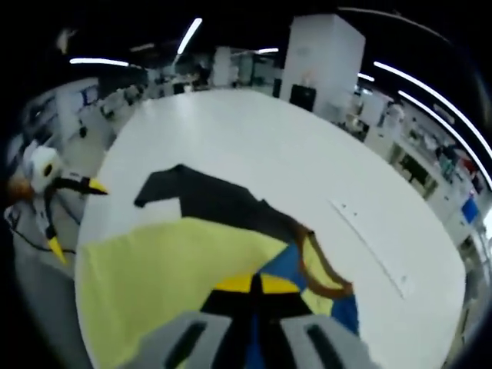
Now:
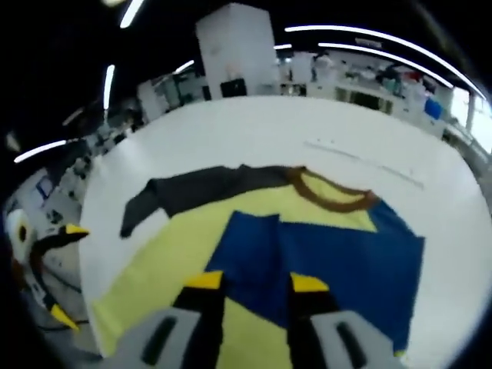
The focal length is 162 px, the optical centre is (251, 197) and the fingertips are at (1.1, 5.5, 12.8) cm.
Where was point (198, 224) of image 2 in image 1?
[200, 236]
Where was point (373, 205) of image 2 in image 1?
[343, 299]
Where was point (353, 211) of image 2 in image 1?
[323, 295]
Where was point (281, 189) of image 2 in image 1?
[281, 244]
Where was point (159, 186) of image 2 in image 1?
[185, 174]
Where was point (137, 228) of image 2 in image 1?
[151, 205]
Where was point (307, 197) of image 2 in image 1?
[297, 264]
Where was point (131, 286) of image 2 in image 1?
[126, 252]
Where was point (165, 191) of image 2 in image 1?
[187, 185]
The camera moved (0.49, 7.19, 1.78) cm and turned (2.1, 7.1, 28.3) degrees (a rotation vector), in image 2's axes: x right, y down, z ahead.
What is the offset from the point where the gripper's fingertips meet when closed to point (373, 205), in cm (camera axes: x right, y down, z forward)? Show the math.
In image 1: (343, 299)
Lens distortion: too large to triangulate
Depth by eye ≈ 17.9 cm
Right of the camera ≈ 17.1 cm
Down from the camera ≈ 1.2 cm
From the fingertips = (right, down, depth) − fingertips = (17.1, 1.2, 17.9) − (1.1, 5.5, 12.8) = (16.0, -4.3, 5.1) cm
Would the fingertips close on that exact spot? no
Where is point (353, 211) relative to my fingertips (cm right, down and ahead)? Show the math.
In image 1: (323, 295)
Lens distortion: too large to triangulate
Depth by eye ≈ 18.3 cm
Right of the camera ≈ 13.4 cm
Down from the camera ≈ 1.8 cm
From the fingertips = (right, down, depth) − fingertips = (13.4, 1.8, 18.3) − (1.1, 5.5, 12.8) = (12.3, -3.7, 5.5) cm
Would the fingertips close on that exact spot? no
